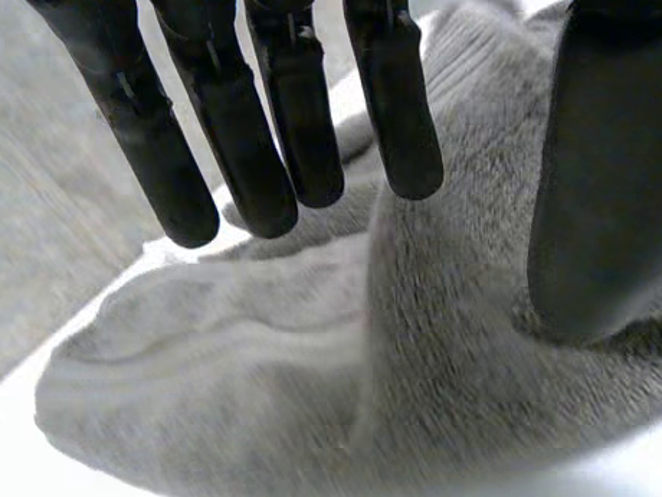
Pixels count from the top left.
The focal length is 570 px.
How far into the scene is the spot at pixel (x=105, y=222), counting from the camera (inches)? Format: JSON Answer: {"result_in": 26.3}
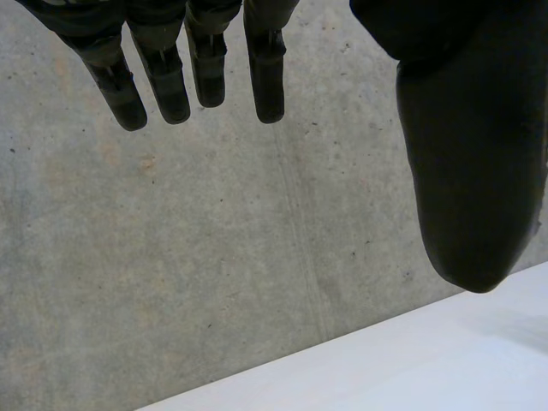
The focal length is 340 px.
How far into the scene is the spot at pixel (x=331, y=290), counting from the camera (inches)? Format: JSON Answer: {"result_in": 26.4}
